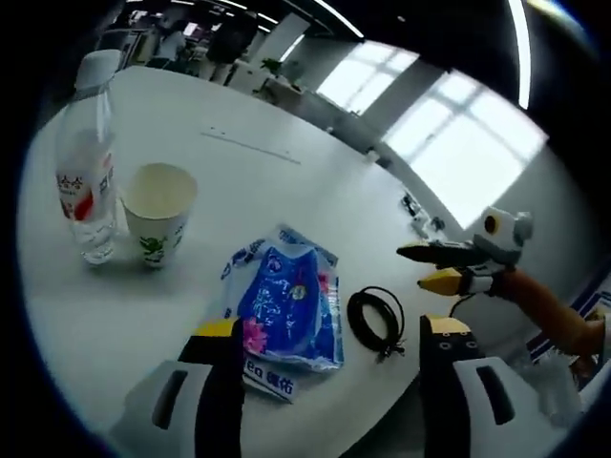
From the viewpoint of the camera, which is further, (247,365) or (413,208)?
(413,208)

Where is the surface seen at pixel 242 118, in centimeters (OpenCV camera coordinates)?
(-25.8, -35.6, 51.3)

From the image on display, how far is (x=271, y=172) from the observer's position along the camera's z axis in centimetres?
40.8

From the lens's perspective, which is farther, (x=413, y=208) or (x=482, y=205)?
(x=482, y=205)

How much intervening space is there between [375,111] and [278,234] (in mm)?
3172

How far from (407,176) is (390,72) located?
1.97m

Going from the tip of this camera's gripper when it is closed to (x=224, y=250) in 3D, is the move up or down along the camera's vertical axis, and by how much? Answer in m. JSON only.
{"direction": "up", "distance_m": 0.031}

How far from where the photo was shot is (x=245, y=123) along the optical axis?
0.51 meters

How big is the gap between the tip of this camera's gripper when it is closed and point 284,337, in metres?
0.08

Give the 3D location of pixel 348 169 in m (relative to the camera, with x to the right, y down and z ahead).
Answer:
(0.101, -0.279, 0.840)

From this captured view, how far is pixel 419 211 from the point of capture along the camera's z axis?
1272 mm

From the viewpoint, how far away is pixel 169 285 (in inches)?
5.76

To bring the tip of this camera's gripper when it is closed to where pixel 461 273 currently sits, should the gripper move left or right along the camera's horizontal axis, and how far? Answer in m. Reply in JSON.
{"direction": "right", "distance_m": 0.145}

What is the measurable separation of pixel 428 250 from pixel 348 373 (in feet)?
0.64

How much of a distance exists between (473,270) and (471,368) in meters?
0.17

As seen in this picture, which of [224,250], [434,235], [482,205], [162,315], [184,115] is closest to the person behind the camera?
[162,315]

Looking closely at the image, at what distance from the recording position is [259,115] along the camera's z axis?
2.052 feet

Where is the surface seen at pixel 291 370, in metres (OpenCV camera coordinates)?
(-0.034, 0.138, 0.169)

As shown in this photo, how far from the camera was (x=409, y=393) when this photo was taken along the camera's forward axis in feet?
0.74

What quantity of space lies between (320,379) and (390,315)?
18.6cm

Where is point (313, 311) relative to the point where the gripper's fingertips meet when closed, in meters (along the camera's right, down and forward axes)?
(-0.010, 0.030, 0.076)

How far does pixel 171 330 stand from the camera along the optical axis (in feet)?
0.40

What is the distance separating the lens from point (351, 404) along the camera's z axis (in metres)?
0.17

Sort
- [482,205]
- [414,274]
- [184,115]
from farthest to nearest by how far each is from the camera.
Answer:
[482,205] > [414,274] > [184,115]

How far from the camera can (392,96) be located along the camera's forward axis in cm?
245.4

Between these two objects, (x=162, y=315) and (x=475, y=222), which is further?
(x=475, y=222)

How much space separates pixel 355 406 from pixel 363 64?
4.37 metres
